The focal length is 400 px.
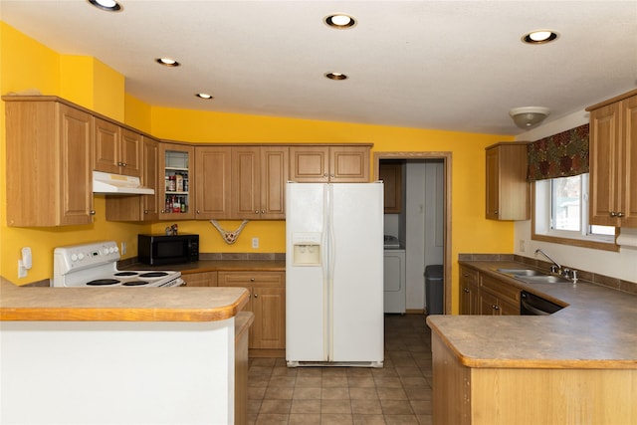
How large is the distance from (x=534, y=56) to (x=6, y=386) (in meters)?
3.05

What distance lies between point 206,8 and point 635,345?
2.45 meters

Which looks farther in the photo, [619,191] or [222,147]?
[222,147]

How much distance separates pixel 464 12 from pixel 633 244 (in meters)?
1.86

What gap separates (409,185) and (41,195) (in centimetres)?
441

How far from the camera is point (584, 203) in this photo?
3357 mm

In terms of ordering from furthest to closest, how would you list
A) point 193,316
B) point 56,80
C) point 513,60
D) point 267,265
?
point 267,265 > point 56,80 > point 513,60 > point 193,316

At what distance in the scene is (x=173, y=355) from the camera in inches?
67.4

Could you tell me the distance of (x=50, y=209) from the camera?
230cm

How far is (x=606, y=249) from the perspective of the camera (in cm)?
295

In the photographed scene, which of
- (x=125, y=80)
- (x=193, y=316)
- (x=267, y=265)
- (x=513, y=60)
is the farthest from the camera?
(x=267, y=265)

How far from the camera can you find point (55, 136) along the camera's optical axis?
7.53 ft

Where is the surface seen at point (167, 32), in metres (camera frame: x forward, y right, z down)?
(2.31, -0.87, -1.04)

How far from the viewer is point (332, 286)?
367 centimetres

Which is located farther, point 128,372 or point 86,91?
point 86,91

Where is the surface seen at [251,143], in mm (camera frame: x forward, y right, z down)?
(4109, -688, -703)

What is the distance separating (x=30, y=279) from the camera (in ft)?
8.25

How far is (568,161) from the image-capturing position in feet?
10.9

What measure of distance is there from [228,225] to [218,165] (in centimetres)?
71

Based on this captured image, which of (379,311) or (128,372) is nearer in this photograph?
(128,372)

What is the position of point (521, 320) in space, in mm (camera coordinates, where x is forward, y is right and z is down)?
(2016, 1017, 545)

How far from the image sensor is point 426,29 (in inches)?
79.4

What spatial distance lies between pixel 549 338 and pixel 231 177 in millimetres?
3184
